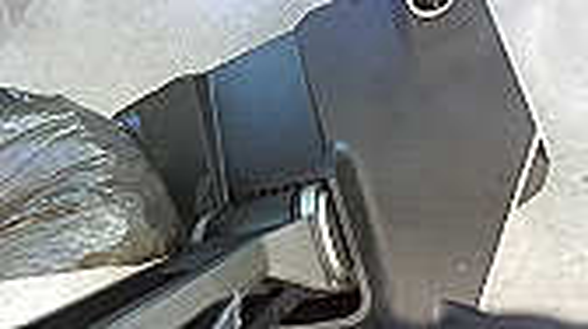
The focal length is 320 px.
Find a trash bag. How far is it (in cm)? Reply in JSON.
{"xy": [89, 215], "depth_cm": 29.5}
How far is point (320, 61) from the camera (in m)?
0.429
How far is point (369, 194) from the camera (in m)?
0.395
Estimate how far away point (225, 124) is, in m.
0.518
